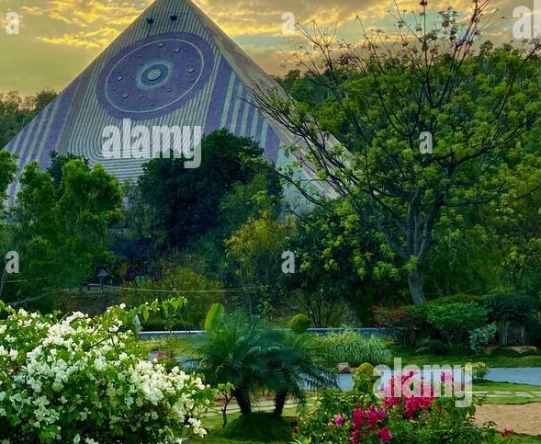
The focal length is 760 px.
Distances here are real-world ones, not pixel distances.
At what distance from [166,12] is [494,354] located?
105 ft

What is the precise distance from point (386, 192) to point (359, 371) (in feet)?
46.2

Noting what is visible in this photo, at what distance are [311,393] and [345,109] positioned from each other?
1016 cm

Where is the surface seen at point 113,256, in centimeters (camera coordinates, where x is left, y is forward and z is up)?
(535, 2548, -117)

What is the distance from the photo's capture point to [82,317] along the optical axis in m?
4.93

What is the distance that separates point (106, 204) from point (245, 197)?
484cm

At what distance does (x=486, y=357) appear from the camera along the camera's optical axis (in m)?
16.5

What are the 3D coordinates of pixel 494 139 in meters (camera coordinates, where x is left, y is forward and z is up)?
(-4.97, 18.04, 1.89)

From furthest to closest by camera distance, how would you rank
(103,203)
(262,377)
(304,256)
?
(103,203), (304,256), (262,377)

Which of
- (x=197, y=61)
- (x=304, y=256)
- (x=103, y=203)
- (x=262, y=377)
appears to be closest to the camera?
(x=262, y=377)

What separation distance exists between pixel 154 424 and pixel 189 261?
793 inches

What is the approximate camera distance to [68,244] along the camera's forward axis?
69.2ft

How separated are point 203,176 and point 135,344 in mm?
24422

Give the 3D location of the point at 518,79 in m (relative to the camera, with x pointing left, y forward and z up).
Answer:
(-5.63, 18.48, 3.31)

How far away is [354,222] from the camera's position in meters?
18.9

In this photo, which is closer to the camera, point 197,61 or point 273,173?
point 273,173

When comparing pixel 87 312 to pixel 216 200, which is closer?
pixel 87 312

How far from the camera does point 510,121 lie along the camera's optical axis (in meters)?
18.2

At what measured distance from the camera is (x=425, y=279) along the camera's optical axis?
2091 cm

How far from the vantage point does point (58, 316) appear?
564 centimetres

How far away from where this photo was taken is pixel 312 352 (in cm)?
964

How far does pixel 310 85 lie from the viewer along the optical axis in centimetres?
2351
